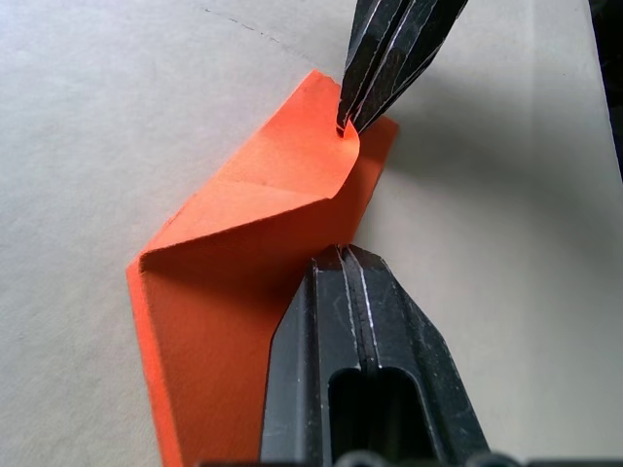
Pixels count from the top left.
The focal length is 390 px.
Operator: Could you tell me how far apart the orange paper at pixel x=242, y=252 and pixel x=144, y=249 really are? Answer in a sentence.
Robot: The distance separating the orange paper at pixel x=242, y=252 and pixel x=144, y=249 is roughly 0.023 m.
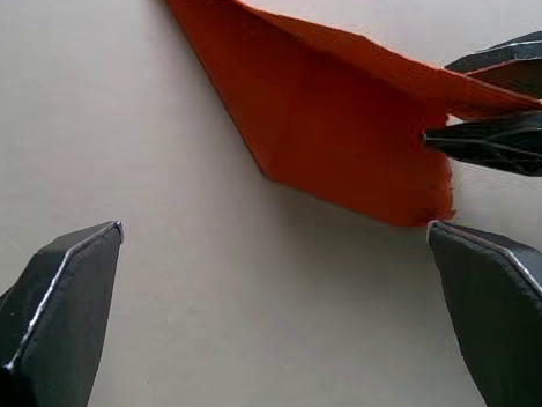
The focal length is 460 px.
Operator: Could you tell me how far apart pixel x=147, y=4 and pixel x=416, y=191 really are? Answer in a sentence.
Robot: The distance separating pixel x=147, y=4 and pixel x=416, y=191 is roughly 0.132 m.
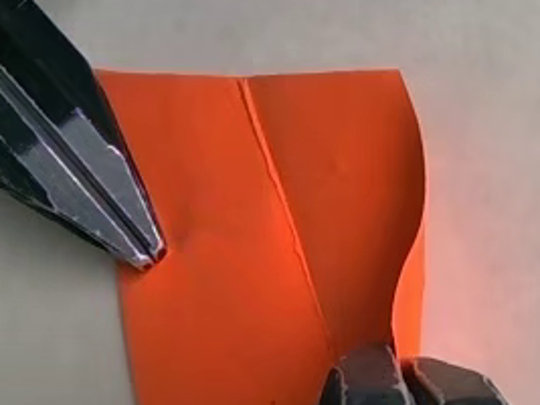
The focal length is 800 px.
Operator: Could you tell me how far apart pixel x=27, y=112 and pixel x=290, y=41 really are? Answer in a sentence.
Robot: The distance separating pixel x=27, y=112 and pixel x=290, y=41 is roughly 0.056 m.
